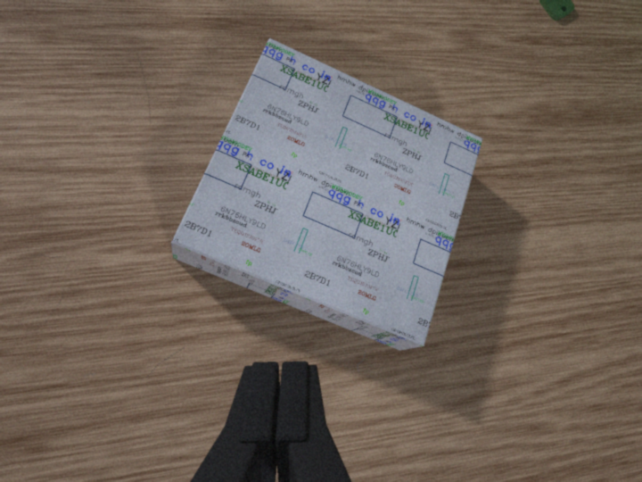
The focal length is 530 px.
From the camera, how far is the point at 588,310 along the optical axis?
27.2 cm

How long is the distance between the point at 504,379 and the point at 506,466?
38mm

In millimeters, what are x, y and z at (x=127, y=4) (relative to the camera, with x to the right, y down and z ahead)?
(-93, -114, 255)

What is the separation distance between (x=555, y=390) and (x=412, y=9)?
21.5cm

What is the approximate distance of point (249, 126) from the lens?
0.731 feet

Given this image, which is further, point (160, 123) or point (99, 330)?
point (160, 123)

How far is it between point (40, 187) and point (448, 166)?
178 millimetres

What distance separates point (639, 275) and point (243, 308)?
0.699 ft

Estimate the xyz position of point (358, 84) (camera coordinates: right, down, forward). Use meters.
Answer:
(0.017, -0.071, 0.241)

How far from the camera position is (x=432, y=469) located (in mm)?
232

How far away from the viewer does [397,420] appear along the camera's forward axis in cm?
23.4

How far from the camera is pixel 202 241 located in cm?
20.6

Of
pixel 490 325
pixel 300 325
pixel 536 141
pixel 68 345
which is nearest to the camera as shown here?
pixel 68 345

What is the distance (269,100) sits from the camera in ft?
0.749

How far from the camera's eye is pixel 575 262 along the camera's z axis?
0.911ft

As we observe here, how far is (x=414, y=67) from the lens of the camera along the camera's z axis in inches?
11.24

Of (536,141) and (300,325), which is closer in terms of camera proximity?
(300,325)

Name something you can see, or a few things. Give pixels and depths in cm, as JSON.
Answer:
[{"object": "box", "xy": [332, 199], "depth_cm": 22.3}]
